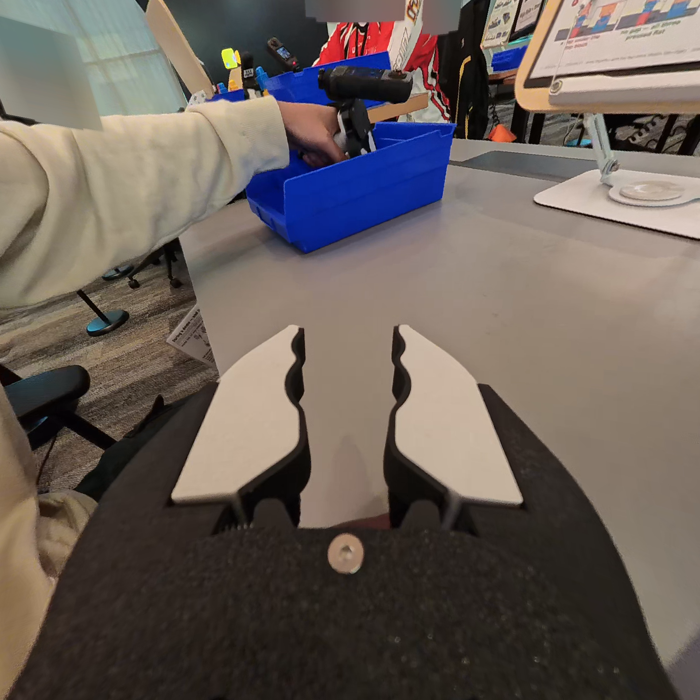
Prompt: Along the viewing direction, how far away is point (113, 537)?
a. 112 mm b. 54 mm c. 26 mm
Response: b.

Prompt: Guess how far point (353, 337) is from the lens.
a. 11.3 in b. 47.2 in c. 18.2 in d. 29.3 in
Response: a.

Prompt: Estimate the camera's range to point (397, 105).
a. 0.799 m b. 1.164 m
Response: a.

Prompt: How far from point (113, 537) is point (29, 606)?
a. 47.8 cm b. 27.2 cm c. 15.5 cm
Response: b.

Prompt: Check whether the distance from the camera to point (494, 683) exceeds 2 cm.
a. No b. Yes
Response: b.

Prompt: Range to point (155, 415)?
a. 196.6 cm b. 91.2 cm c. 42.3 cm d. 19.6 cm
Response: c.

